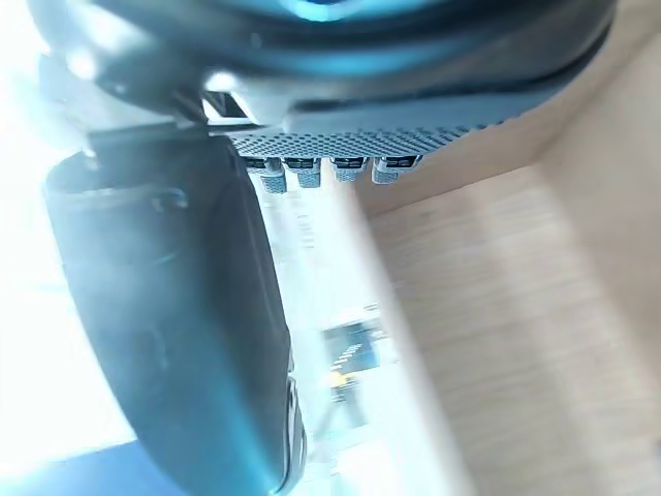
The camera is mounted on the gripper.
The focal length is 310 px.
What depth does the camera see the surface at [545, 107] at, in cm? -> roughly 37.5 centimeters
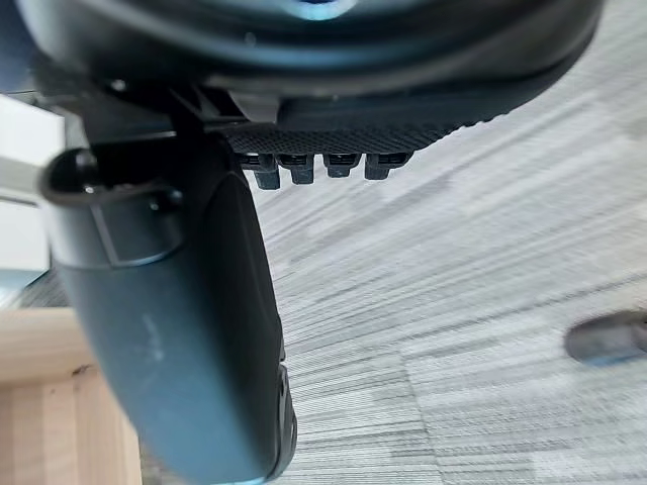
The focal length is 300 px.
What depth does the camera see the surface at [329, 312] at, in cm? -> roughly 74.8 centimeters
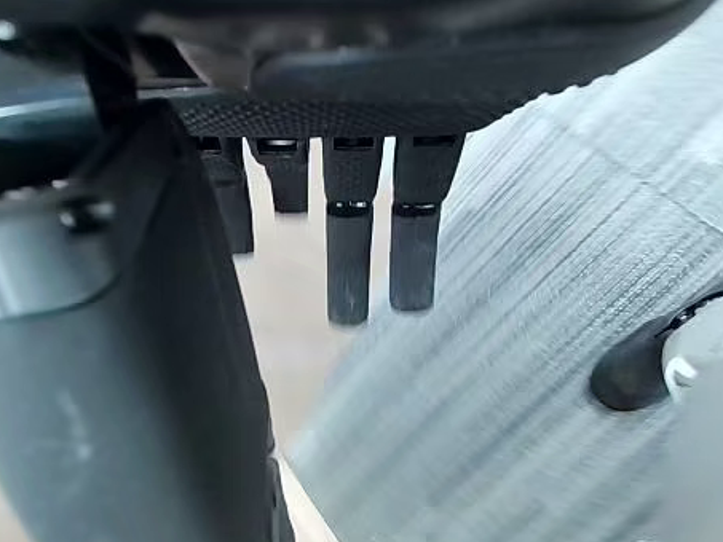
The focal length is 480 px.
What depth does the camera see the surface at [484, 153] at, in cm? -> roughly 63.9 centimeters
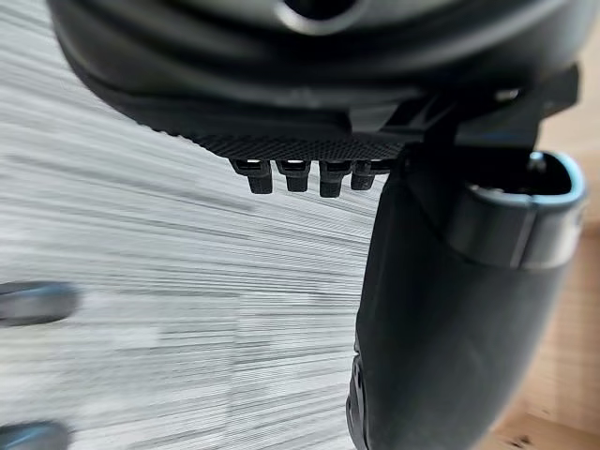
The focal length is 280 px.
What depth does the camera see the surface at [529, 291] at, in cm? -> roughly 4.4 centimeters
